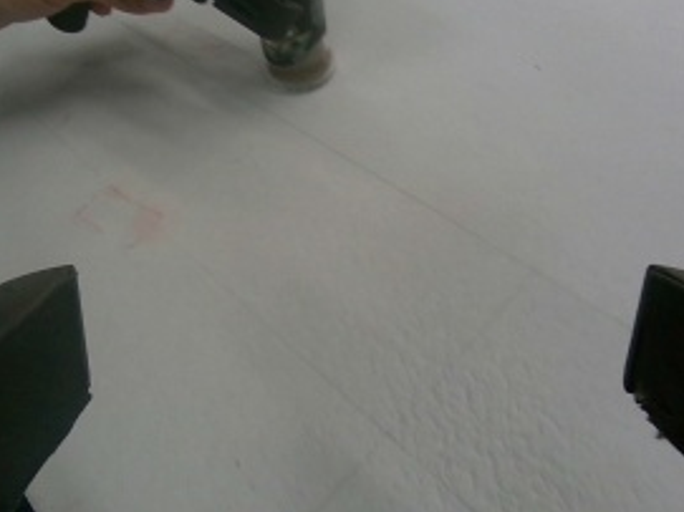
Measured from the camera, the farther of pixel <367, 1> and pixel <185, 424> is pixel <367, 1>.
From the camera's viewpoint, the farther of pixel <448, 281> and pixel <44, 175> is pixel <44, 175>.
The camera is separated from pixel <675, 432> by 3.4 inches.
The distance from the camera to pixel <102, 407> is 8.4 inches.
Measured in 3D, the distance from pixel <44, 175> to pixel <448, 281> is 8.8 inches.
The scene depth at pixel <56, 311> is 3.0 inches.
